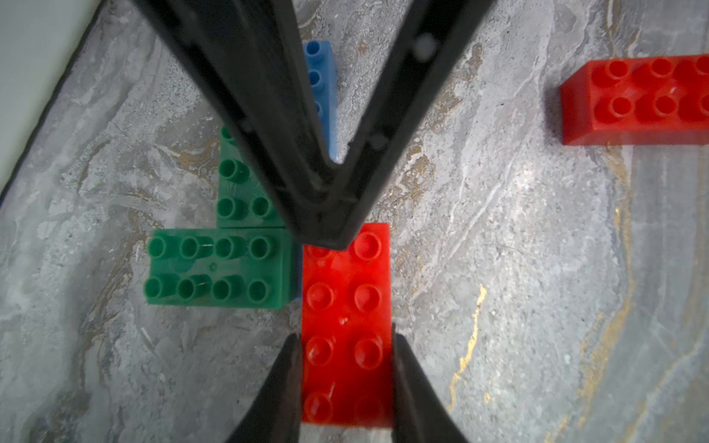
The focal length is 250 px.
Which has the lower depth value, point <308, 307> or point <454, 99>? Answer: Point <308, 307>
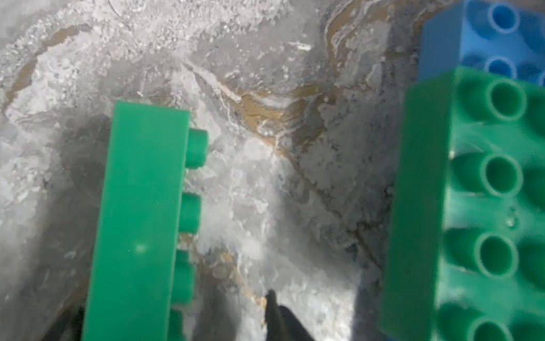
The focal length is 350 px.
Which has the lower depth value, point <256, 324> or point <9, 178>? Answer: Point <9, 178>
